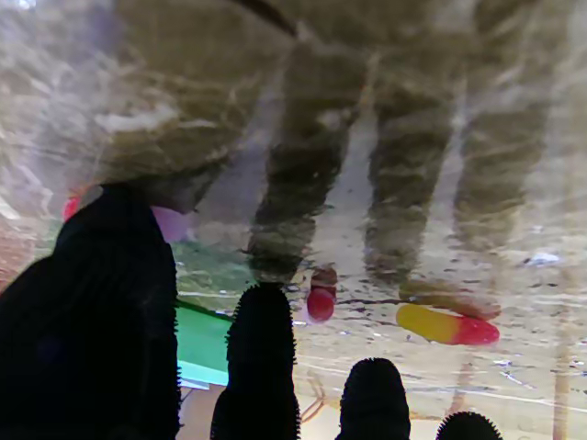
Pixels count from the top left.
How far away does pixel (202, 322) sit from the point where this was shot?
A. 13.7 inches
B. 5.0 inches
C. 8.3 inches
C
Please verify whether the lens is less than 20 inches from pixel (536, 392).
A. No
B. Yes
B
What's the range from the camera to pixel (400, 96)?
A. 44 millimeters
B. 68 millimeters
B
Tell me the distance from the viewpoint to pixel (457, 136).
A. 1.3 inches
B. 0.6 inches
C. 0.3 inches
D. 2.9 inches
D
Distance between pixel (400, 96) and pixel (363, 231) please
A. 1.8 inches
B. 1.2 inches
A
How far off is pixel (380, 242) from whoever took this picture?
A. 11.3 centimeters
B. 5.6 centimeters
A
